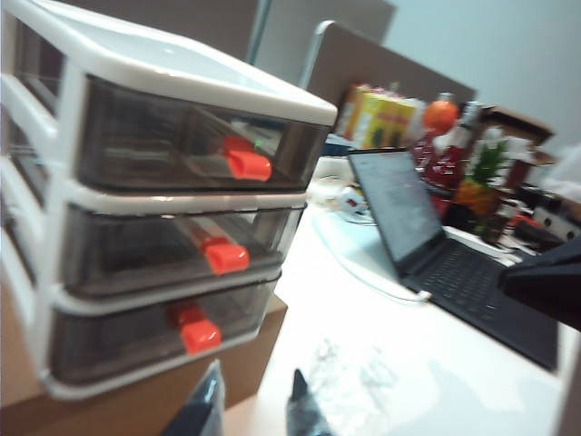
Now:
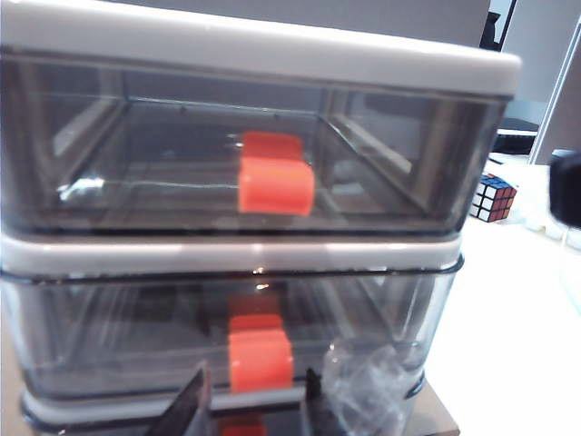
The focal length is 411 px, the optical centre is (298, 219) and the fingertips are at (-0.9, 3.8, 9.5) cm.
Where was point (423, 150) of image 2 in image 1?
[282, 146]
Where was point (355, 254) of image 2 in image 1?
[267, 200]
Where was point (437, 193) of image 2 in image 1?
[293, 168]
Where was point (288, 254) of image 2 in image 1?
[238, 201]
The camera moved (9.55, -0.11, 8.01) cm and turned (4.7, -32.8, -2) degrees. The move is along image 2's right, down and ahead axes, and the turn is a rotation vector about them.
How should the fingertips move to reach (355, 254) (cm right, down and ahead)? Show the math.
Same point in image 1: (267, 200)
Lens distortion: small
Without the rotation = (267, 200) rotated by (-4.7, 32.8, 2) degrees = (521, 238)
Shift in x = 521 - 355 = 166 px
Pixels from centre = 521 - 298 = 223 px
Depth = (focal length · move right - pixels from centre · move ahead) / shift = (411 · 9.55 - 223 · 8.01) / 166 = (3925.05 - 1786.23) / 166 = 2138.82 / 166 = 12.9 cm
Right of the camera = (x - centre x) · depth / focal length = (355 - 298) · 12.9 / 411 = 1.8 cm
Down from the camera = (y - centre y) · depth / focal length = (254 - 219) · 12.9 / 411 = 1.1 cm
From the fingertips = (right, down, depth) - fingertips = (1.8, 1.1, 12.9) - (-0.9, 3.8, 9.5) = (2.7, -2.7, 3.4) cm
If I closed now, would that point be between the fingertips? no
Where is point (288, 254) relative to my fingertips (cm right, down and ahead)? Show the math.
Same point in image 1: (238, 201)
Lens distortion: small
Without the rotation = (238, 201) rotated by (-4.7, 32.8, 2) degrees = (485, 238)
Shift in x = 485 - 288 = 197 px
Pixels from centre = 485 - 298 = 187 px
Depth = (focal length · move right - pixels from centre · move ahead) / shift = (411 · 9.55 - 187 · 8.01) / 197 = (3925.05 - 1497.87) / 197 = 2427.18 / 197 = 12.3 cm
Right of the camera = (x - centre x) · depth / focal length = (288 - 298) · 12.3 / 411 = -0.3 cm
Down from the camera = (y - centre y) · depth / focal length = (254 - 219) · 12.3 / 411 = 1.0 cm
From the fingertips = (right, down, depth) - fingertips = (-0.3, 1.0, 12.3) - (-0.9, 3.8, 9.5) = (0.6, -2.8, 2.8) cm
If I closed now, would that point be between the fingertips? no
